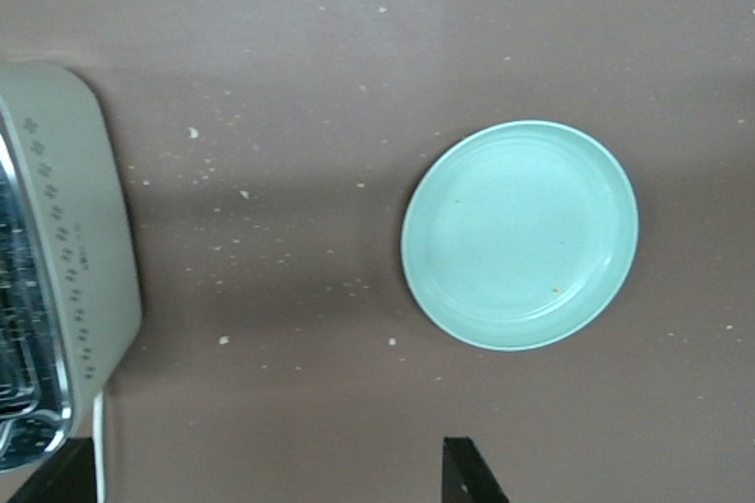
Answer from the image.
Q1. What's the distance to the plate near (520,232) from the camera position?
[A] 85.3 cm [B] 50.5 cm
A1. [B] 50.5 cm

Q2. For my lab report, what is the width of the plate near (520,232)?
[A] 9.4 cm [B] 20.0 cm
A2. [B] 20.0 cm

